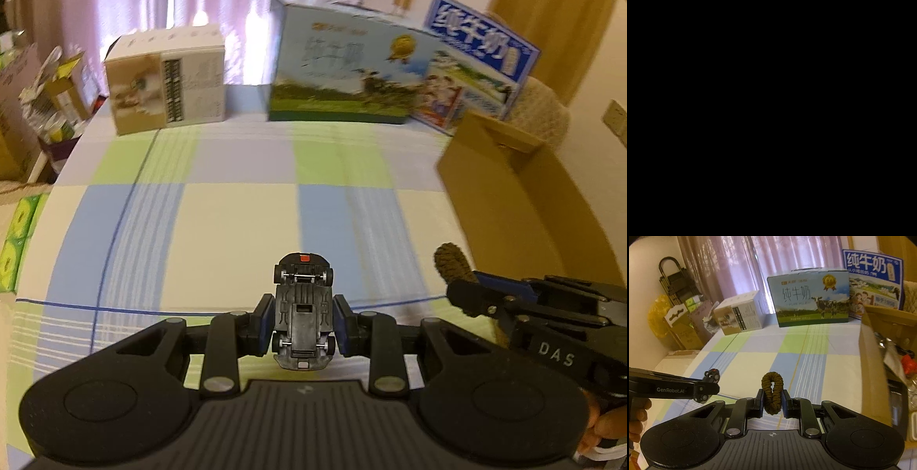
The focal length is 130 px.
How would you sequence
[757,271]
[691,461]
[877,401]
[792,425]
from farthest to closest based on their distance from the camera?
[757,271] → [792,425] → [877,401] → [691,461]

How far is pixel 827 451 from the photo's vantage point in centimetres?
4.3

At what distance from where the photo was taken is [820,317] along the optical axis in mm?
451

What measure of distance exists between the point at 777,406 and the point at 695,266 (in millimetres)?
1993

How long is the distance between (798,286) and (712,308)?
0.948 meters

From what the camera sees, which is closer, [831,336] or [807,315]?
[831,336]

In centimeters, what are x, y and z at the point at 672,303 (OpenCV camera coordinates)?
(-119.2, -67.4, 116.3)

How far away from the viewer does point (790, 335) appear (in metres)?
0.460

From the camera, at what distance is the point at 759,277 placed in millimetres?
1225

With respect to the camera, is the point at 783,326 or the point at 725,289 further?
the point at 725,289

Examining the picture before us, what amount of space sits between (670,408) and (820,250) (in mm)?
1500

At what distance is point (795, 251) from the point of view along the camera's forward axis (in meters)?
0.958

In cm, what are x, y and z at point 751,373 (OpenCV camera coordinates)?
(-5.9, 3.6, 37.1)

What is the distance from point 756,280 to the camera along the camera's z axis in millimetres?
1257

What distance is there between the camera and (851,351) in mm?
340

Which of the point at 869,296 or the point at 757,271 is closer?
the point at 869,296

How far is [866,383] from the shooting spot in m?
0.214

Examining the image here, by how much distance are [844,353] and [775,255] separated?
48.39 inches

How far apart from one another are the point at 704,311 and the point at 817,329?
110.5 centimetres

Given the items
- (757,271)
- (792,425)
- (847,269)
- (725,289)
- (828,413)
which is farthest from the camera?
(725,289)

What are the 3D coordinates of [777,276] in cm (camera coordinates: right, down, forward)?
(1.4, -27.1, 37.2)

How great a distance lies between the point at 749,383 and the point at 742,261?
1.379m

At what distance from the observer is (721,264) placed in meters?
1.176
